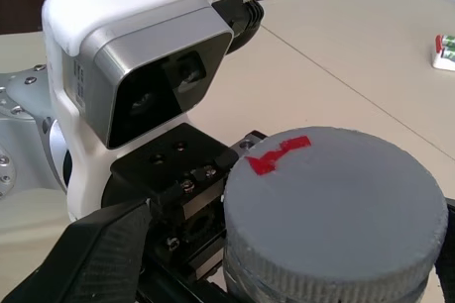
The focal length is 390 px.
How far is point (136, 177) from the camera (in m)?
0.125
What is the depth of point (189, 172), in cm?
12.6
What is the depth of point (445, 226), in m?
0.082
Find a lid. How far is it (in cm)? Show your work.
Location: (330, 208)
Opposite edges: (224, 201), (444, 233)
Span in pixels = sqrt((444 - 224)^2 + (233 - 201)^2) = 222 px
Actual span: about 4.6 cm
Depth = focal length * actual span / span in pixels = 390 * 4.6 / 222 = 8.1 cm
